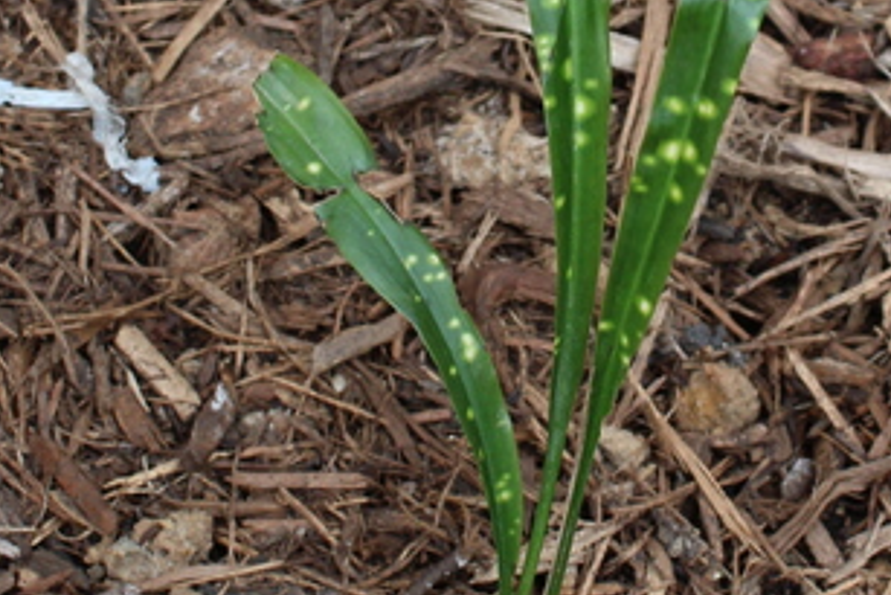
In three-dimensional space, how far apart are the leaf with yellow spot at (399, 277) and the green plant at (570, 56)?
0.085 m
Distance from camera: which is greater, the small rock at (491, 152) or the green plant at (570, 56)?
The small rock
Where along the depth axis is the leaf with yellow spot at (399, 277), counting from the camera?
0.646 m
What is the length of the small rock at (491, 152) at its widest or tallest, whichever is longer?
0.035 m
